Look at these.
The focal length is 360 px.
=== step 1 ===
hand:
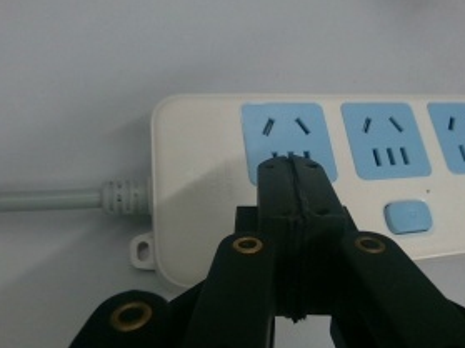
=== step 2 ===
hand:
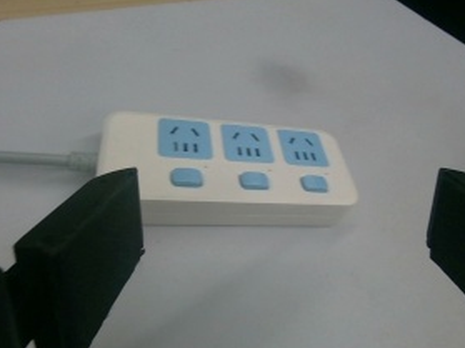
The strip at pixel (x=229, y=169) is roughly 7.3cm across.
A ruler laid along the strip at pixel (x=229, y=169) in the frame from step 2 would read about 16.5cm.
